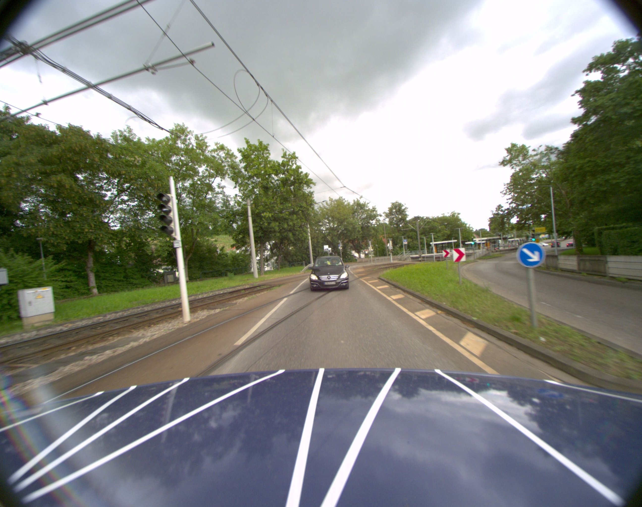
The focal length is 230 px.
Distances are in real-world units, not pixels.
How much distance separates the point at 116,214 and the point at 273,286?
35.8 feet

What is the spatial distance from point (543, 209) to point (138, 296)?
40.6 metres

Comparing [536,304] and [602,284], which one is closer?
[536,304]

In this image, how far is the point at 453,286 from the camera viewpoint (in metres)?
9.33

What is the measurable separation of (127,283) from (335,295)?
1850 centimetres

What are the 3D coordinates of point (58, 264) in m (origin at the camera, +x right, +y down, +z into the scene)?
(-18.14, 0.55, 15.48)

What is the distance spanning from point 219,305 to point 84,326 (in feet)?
13.8

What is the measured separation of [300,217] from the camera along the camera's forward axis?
84.8 feet

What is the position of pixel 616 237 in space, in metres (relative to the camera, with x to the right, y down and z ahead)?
(17.55, -1.08, 13.47)

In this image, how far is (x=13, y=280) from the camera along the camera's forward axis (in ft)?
25.9

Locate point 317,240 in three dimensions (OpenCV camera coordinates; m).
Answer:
(-0.79, -2.83, 41.32)

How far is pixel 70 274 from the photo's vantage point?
49.9 ft

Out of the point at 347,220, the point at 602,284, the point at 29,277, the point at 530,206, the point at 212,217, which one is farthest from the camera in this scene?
the point at 347,220

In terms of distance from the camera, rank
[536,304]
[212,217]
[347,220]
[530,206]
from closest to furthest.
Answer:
[536,304], [212,217], [530,206], [347,220]

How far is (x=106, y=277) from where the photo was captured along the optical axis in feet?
56.5

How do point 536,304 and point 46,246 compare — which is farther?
point 46,246

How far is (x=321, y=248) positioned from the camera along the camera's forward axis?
1599 inches

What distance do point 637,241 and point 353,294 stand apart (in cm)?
1317

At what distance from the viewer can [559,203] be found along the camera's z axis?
91.1ft

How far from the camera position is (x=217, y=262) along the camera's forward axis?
90.5 feet

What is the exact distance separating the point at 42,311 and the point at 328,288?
9.55 meters

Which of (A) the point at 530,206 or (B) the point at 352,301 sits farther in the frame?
(A) the point at 530,206

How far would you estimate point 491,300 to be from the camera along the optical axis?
701 cm
